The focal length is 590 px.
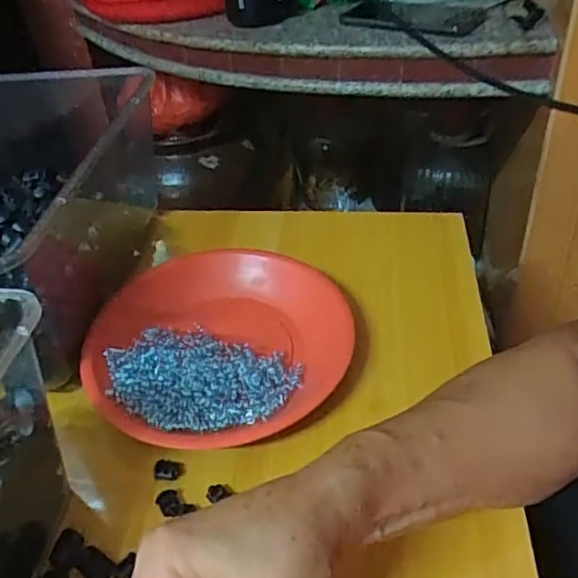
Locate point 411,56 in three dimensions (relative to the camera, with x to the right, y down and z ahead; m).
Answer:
(0.145, -0.276, 0.689)

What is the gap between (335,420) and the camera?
0.399 meters

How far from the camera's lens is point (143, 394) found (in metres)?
0.402

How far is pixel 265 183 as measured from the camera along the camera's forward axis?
1.357 meters

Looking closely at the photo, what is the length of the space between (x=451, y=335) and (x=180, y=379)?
20.8 centimetres

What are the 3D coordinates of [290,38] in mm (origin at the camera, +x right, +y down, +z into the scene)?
(2, -329, 756)

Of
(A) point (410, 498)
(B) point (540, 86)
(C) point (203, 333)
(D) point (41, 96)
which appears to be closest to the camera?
(A) point (410, 498)

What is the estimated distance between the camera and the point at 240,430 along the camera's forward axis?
37.3 cm

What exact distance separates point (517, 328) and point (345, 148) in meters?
0.615

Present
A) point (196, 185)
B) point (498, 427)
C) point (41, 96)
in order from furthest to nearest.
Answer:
point (196, 185)
point (41, 96)
point (498, 427)

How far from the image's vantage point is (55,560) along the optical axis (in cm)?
33.5

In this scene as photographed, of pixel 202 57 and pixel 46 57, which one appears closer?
pixel 202 57

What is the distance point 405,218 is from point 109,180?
0.768m

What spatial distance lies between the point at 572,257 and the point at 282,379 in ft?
1.879

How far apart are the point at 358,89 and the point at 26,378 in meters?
0.588

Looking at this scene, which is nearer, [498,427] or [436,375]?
[498,427]

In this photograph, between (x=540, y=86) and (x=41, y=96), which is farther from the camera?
(x=540, y=86)

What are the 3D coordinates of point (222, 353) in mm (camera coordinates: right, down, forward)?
(-49, 47, 429)

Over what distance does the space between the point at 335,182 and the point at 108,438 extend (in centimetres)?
113.6

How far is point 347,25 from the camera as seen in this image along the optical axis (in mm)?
750

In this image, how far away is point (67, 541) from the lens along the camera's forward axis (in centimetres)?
34.1

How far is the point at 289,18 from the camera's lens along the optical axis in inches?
31.25

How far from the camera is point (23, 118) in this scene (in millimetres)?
598
